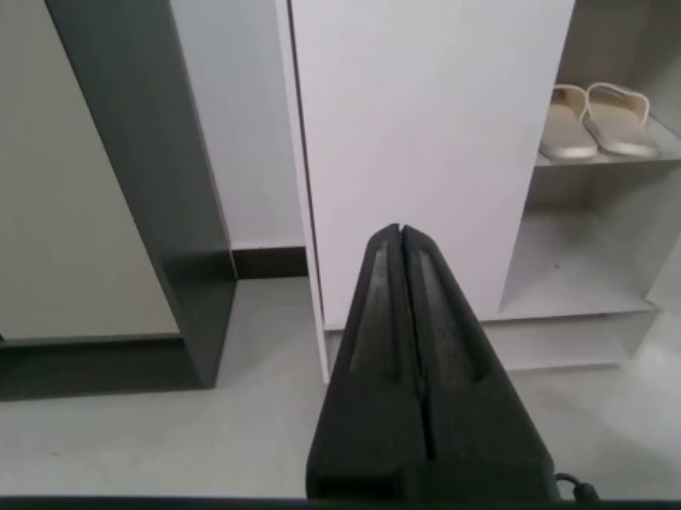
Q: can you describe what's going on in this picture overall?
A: the camera is looking past a pair of dark gripper fingers at some cabinets standing on a pale floor. on the right there's a white cabinet with open shelves, and a pair of light slippers sits on the upper one. on the left there's another cabinet with a light front and a dark grey side.
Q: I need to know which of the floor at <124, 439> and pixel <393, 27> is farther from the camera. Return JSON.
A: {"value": "floor at <124, 439>"}
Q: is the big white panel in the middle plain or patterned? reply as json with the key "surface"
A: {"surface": "plain"}
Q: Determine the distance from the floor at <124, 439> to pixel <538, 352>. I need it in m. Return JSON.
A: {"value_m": 0.602}
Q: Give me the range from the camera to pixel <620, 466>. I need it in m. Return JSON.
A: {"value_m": 0.574}
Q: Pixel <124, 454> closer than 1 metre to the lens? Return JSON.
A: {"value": true}
